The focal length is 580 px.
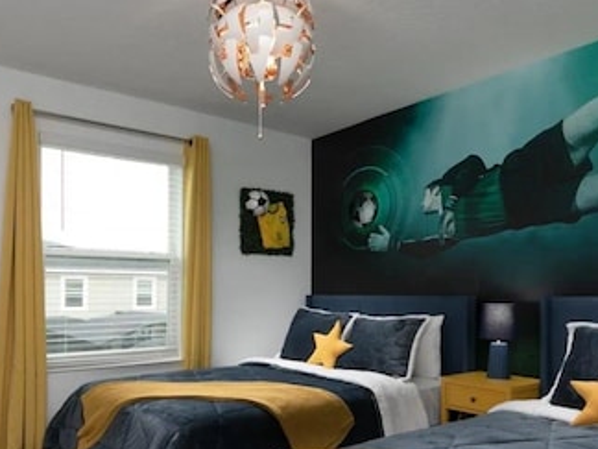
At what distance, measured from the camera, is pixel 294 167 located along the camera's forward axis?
199 inches

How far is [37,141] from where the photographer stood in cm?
371

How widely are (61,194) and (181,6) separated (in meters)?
1.60

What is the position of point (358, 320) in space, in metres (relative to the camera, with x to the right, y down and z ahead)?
(0.41, 0.66, 3.86)

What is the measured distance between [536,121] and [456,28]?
0.82m

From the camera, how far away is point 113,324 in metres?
3.98

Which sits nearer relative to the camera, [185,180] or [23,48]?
[23,48]

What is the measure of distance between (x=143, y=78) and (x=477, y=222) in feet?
7.67

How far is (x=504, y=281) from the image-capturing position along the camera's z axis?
142 inches

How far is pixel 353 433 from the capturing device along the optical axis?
292 cm

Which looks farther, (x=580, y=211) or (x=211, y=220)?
(x=211, y=220)

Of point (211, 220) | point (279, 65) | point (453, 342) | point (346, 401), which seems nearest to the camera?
point (279, 65)

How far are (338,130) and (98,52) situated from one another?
6.89ft

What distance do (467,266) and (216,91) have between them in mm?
2063

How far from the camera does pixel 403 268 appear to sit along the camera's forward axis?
13.9 ft

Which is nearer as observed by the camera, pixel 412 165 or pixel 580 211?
pixel 580 211

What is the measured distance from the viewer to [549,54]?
3.42 metres

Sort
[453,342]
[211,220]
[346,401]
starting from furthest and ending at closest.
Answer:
[211,220] > [453,342] > [346,401]

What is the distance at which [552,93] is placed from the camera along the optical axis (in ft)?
11.3

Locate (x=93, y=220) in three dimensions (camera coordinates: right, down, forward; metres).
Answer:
(-1.39, -0.01, 3.94)

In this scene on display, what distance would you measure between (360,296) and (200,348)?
1276 millimetres

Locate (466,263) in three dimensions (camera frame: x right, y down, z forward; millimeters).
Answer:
(1112, 268, 3844)

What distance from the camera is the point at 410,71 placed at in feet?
12.0
